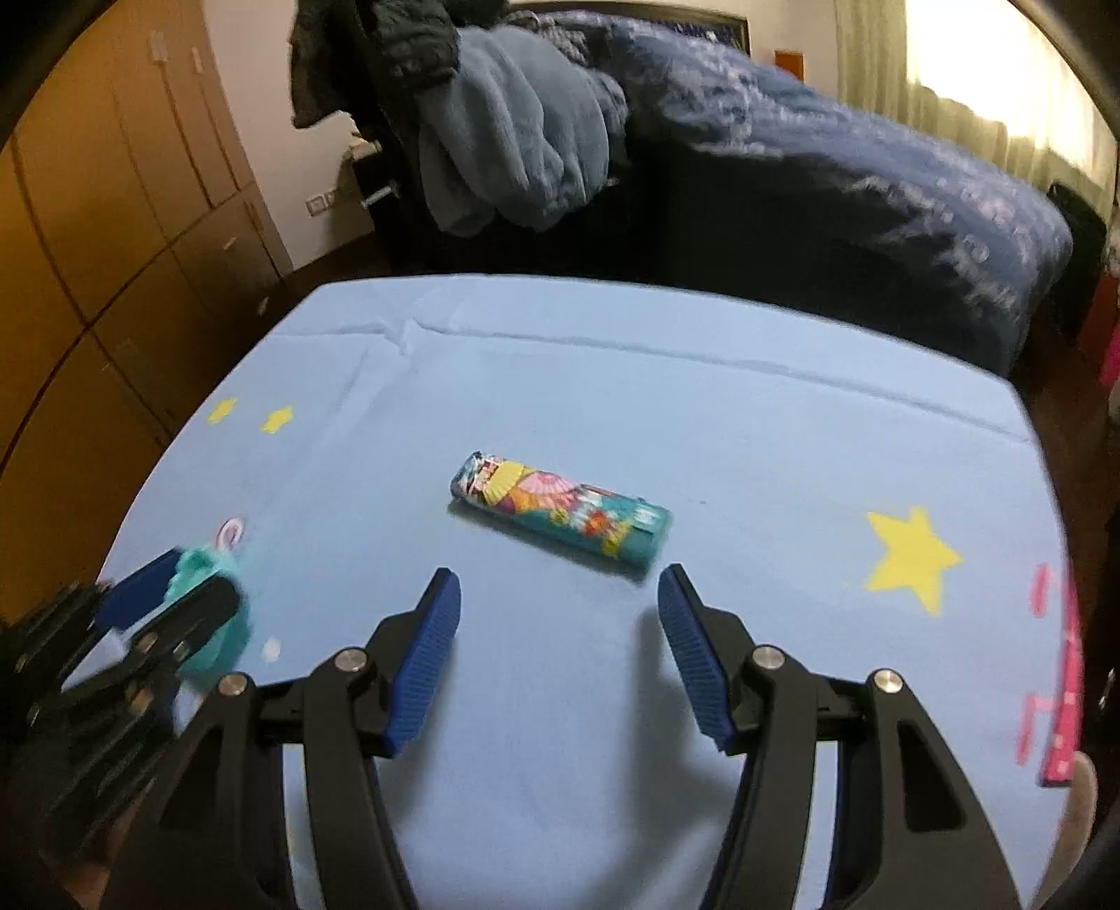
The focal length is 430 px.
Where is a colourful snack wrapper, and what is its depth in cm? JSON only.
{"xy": [561, 514], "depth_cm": 14.3}
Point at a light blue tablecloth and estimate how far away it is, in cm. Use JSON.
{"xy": [699, 393], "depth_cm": 18.5}
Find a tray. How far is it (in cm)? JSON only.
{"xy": [203, 565], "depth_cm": 12.9}
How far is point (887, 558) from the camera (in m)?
0.123
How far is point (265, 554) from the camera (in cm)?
15.9
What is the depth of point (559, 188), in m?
0.505
